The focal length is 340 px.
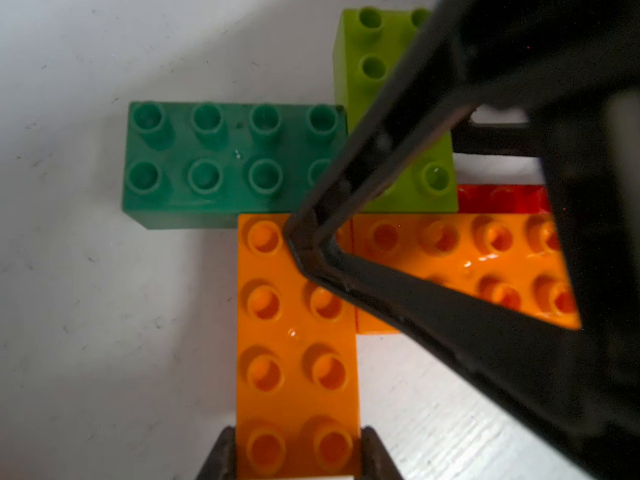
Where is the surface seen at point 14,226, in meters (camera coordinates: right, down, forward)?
(-0.114, -0.005, 0.119)

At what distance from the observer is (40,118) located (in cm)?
12.8

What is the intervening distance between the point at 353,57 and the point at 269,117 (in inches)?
1.29

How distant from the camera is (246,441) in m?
0.08

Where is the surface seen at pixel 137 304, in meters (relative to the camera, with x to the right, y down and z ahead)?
(-0.067, 0.022, 0.120)

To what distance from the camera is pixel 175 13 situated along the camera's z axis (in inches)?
5.72

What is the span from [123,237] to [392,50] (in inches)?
4.41

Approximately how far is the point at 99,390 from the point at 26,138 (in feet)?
0.31

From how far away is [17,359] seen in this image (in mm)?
110

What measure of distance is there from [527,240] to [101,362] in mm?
143

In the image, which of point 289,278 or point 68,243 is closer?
point 289,278

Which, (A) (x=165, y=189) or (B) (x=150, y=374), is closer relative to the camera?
(A) (x=165, y=189)

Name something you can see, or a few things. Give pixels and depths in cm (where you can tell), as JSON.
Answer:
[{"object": "red brick", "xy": [500, 200]}, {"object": "outer orange brick", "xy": [297, 347], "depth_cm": 8.9}, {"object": "dark green brick", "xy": [224, 163], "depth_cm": 9.7}]

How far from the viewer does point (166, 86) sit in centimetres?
13.8

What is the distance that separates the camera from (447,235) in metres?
0.10

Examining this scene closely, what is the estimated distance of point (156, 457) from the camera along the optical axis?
0.11 m

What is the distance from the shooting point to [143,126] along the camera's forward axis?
95 mm

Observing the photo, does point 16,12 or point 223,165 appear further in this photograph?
point 16,12
